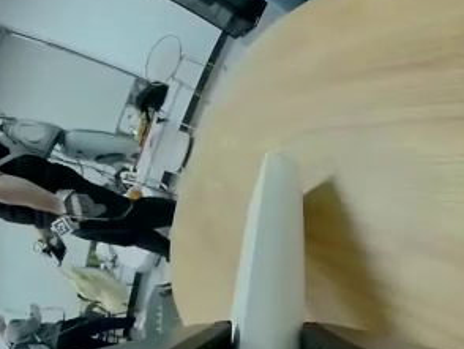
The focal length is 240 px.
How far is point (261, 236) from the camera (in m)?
0.115
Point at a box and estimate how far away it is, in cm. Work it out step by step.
Location: (269, 259)
Opposite edges: (234, 300), (303, 305)
Span in pixels = sqrt((303 - 234)^2 + (305 - 300)^2) = 69 px
True span ≈ 3.1 cm
Depth = focal length * true span / span in pixels = 240 * 3.1 / 69 = 10.8 cm
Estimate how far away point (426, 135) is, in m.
0.115
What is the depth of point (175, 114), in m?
2.475
